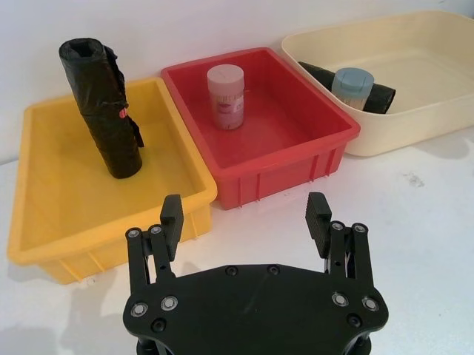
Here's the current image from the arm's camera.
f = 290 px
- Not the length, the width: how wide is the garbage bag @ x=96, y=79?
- 49 millimeters
